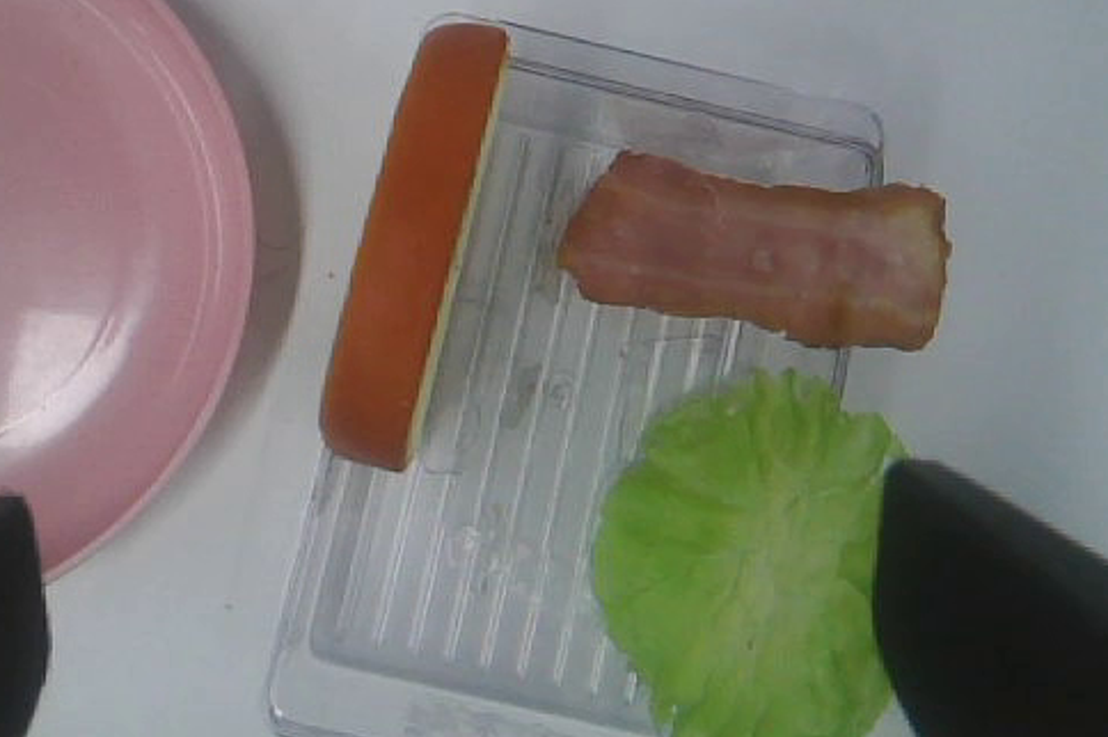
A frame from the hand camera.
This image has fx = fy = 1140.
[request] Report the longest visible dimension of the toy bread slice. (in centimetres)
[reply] 9.4
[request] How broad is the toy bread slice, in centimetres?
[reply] 1.8
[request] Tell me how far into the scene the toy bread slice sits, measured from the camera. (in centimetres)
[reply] 22.0
